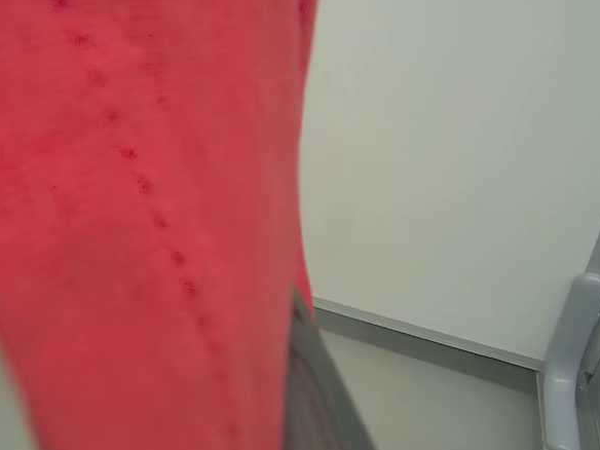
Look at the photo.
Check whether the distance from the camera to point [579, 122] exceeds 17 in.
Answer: yes
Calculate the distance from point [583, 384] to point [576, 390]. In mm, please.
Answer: approximately 14 mm
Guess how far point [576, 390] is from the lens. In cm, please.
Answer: approximately 76.4 cm
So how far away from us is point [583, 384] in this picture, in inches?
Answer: approximately 30.3 in
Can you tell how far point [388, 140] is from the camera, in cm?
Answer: approximately 73.0 cm
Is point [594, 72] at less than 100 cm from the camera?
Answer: yes
